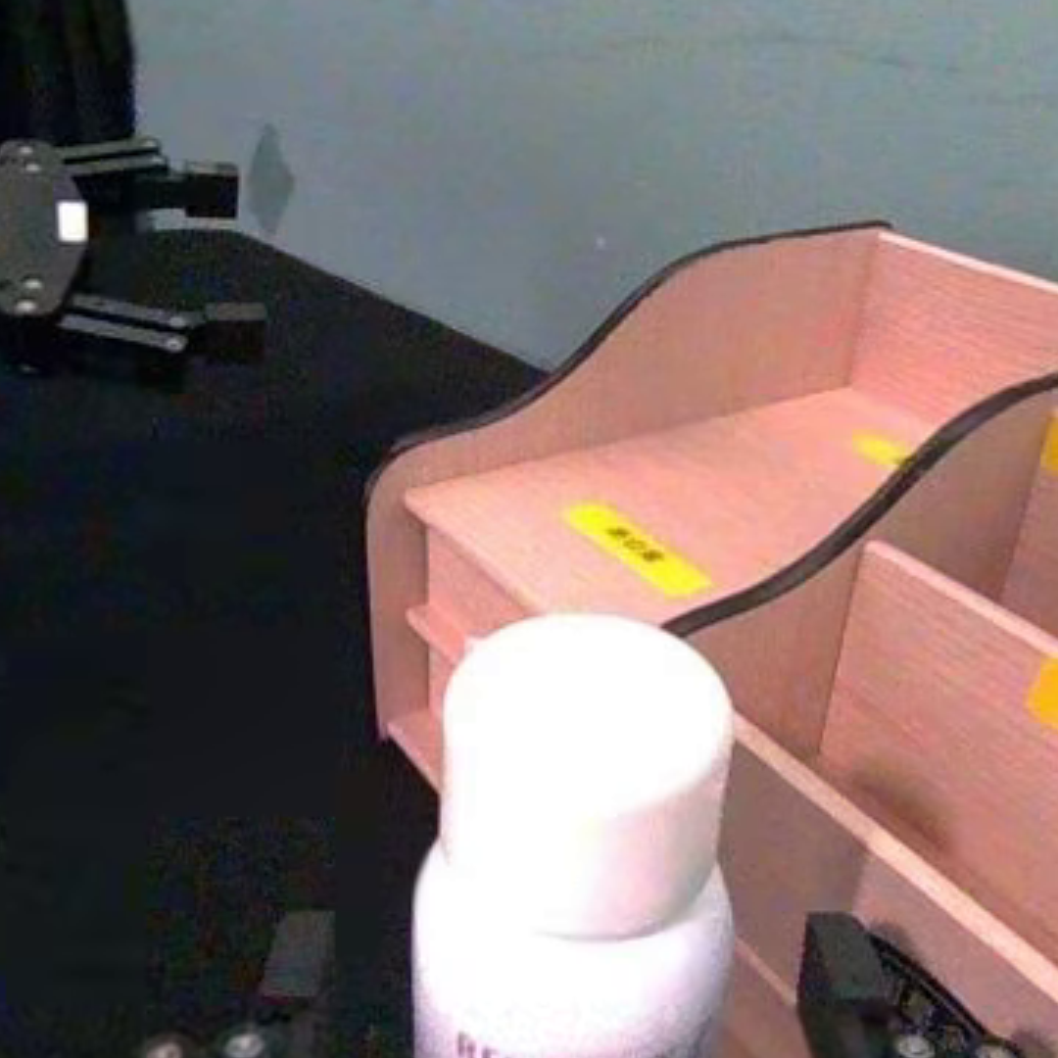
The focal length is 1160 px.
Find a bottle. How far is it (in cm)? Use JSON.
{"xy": [571, 912], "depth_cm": 13.5}
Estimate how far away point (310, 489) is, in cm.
51.0
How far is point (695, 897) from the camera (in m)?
0.14
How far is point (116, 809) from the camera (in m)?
0.33
